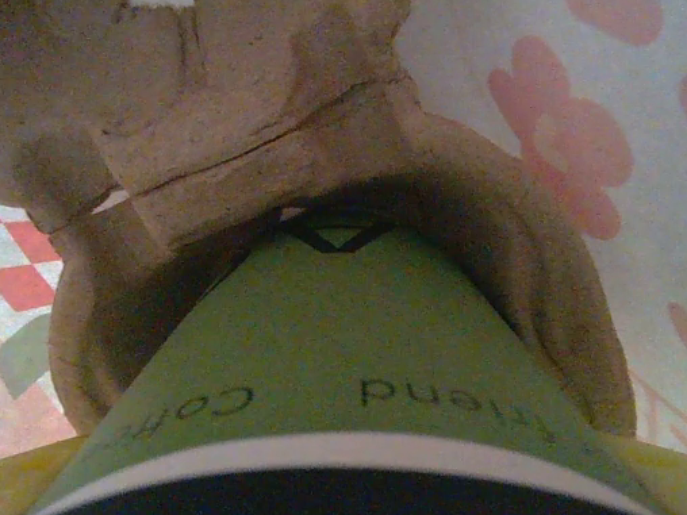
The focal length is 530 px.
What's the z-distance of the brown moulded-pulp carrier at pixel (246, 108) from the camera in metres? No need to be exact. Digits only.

0.08

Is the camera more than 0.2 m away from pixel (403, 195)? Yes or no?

No.

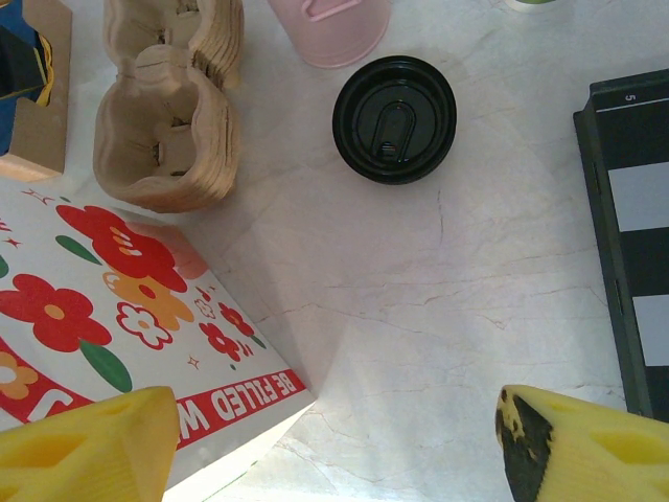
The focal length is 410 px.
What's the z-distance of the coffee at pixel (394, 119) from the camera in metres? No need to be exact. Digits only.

0.31

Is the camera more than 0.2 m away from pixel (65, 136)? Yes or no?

Yes.

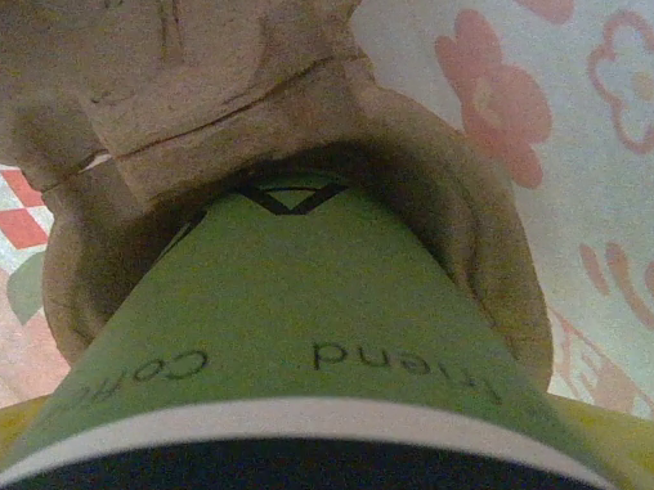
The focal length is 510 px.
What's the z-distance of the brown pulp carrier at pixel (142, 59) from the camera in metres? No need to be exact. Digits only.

0.10

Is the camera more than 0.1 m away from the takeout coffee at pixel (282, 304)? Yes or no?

No.

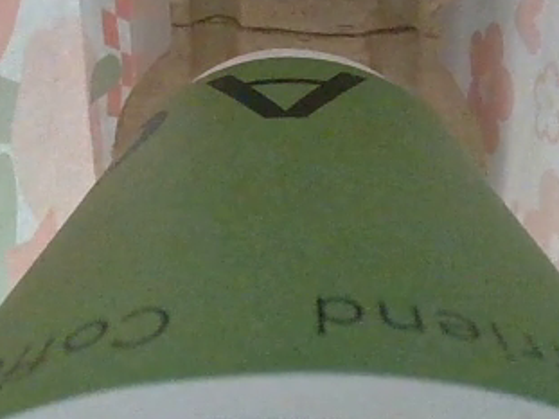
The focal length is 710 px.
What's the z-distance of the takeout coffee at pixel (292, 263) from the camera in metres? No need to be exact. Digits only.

0.06

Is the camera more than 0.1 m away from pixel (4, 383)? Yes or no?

No.

